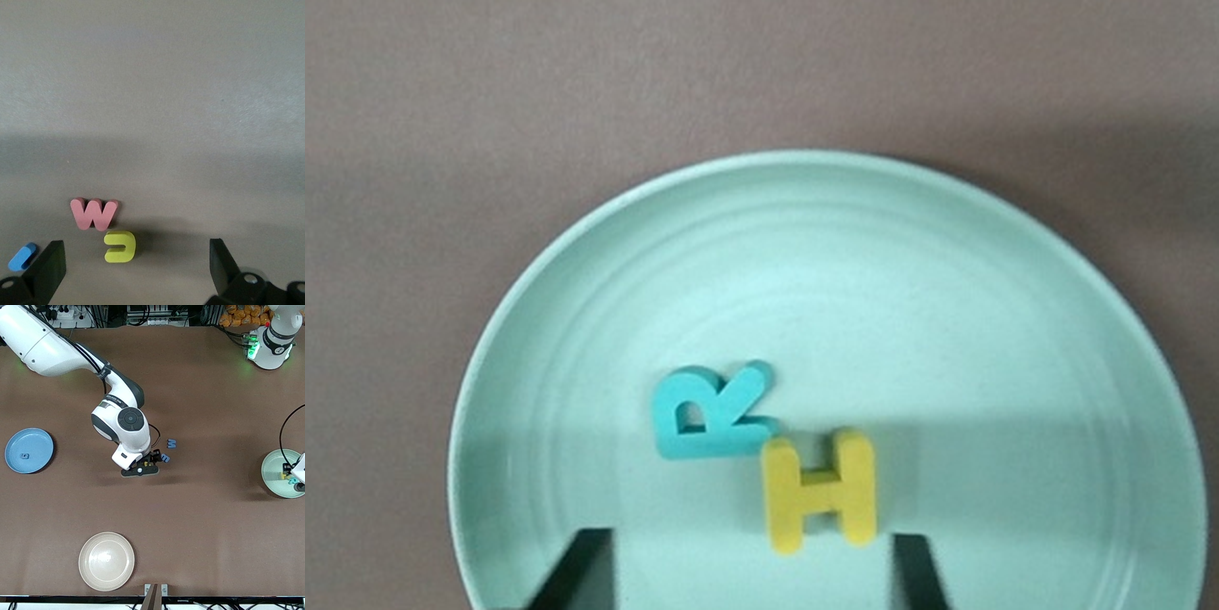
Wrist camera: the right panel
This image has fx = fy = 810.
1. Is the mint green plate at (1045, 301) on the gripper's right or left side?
Pretty sure it's right.
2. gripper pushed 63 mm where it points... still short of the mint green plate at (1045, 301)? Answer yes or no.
no
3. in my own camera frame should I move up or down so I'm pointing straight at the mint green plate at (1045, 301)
Up in the wrist-cam view.
